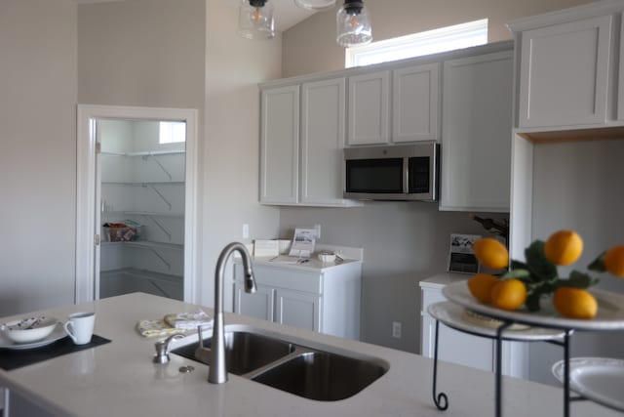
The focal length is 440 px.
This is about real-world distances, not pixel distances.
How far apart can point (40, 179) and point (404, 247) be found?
2696mm

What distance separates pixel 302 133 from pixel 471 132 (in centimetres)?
136

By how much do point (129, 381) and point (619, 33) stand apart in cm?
249

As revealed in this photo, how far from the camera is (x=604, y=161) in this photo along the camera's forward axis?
2.56 m

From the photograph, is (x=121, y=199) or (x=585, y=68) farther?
(x=121, y=199)

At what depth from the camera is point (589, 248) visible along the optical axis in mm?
2605

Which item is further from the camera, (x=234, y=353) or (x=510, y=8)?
(x=510, y=8)

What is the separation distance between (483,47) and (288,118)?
5.26 feet

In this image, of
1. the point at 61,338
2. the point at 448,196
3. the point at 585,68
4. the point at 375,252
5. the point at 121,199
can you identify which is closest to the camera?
the point at 61,338

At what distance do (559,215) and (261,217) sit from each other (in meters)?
2.33

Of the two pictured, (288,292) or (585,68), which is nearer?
(585,68)

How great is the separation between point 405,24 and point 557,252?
119 inches

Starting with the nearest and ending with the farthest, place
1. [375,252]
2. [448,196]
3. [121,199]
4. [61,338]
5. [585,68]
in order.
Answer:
[61,338] → [585,68] → [448,196] → [375,252] → [121,199]

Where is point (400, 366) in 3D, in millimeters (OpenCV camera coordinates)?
(279, 500, 1390)

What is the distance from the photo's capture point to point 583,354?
2613mm

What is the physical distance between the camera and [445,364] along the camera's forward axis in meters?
1.41

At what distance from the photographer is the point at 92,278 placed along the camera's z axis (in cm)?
334

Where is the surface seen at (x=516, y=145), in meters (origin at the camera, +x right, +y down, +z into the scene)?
(1.11, -0.35, 2.39)

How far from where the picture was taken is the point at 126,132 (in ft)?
17.0

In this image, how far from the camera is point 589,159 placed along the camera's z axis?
261cm

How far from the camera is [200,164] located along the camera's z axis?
3424 mm

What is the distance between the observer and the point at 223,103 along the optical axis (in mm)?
3543

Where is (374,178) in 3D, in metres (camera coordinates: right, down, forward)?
(0.45, -0.22, 3.18)
